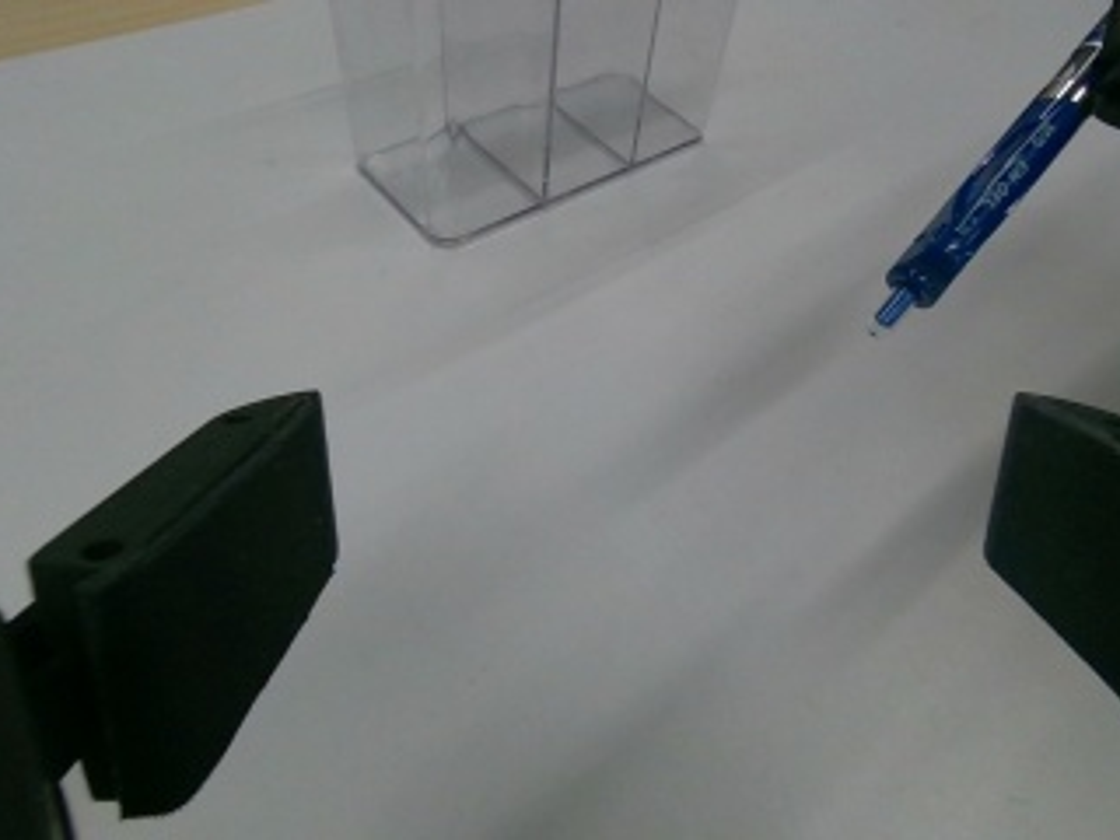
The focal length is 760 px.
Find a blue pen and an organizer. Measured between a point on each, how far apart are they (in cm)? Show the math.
Blue pen: pixel (971, 218), depth ≈ 15.2 cm
Organizer: pixel (523, 96), depth ≈ 22.9 cm
Offset across the image ≈ 11.5 cm
Depth offset = 22.9 - 15.2 = 7.7 cm
Distance = √(offset across the image² + depth offset²) = √(11.5² + 7.7²) = 13.8 cm
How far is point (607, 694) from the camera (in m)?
0.169
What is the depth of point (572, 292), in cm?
24.5
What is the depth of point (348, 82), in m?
0.242
